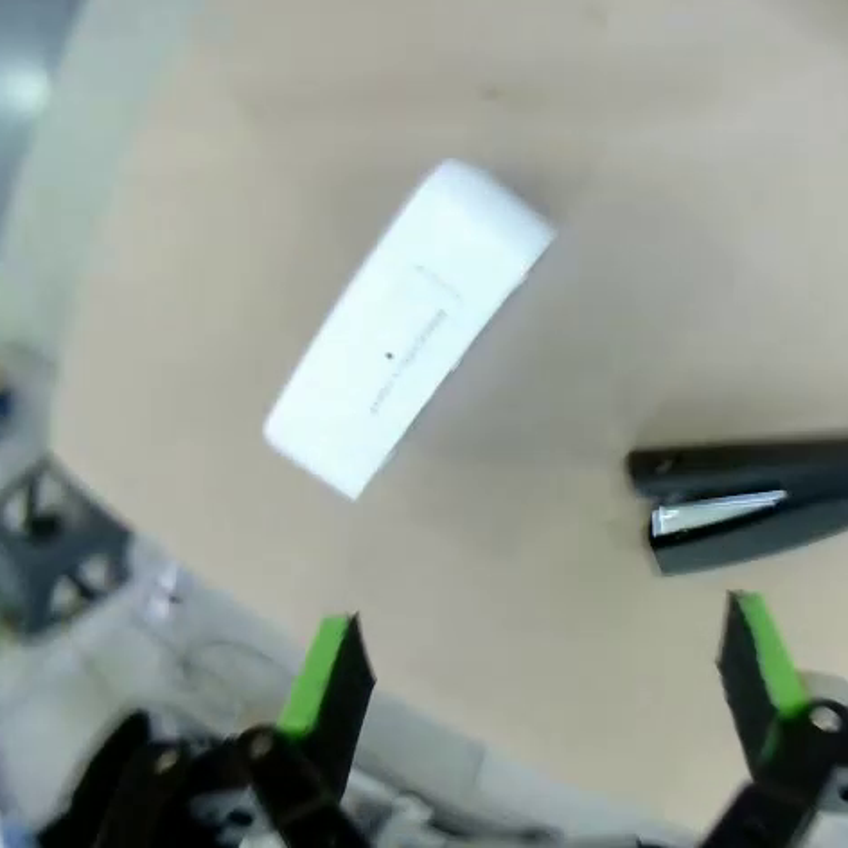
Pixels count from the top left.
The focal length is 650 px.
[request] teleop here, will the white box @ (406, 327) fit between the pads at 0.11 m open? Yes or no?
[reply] yes
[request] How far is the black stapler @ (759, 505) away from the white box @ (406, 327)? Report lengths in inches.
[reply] approx. 6.8 in
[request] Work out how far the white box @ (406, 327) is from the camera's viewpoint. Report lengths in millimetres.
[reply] approx. 225 mm
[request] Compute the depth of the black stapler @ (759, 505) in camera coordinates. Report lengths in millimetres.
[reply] approx. 276 mm
